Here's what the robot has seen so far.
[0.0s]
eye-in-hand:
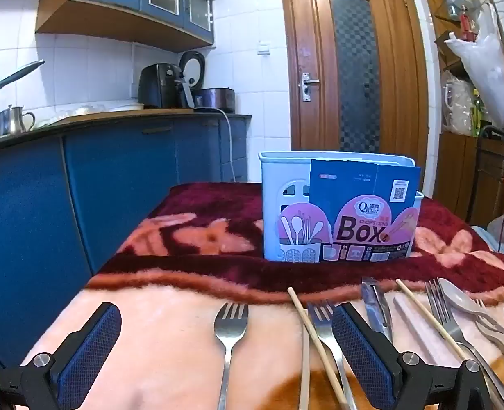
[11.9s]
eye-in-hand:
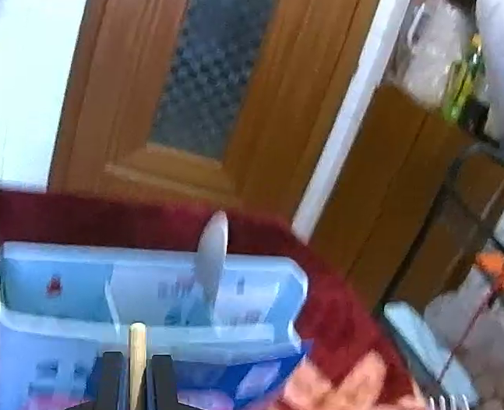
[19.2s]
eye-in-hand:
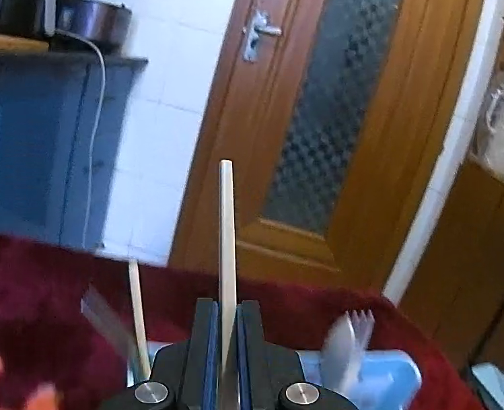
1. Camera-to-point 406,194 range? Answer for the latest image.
It's about 1480 millimeters away.
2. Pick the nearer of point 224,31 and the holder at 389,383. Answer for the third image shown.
The holder at 389,383 is closest.
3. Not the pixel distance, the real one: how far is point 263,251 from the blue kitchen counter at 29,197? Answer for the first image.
Approximately 517 millimeters.
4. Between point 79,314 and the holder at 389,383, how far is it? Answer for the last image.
Roughly 286 millimeters in a straight line.
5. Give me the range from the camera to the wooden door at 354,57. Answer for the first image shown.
Approximately 1232 millimeters.
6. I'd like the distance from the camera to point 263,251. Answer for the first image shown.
Depth: 296 millimeters.
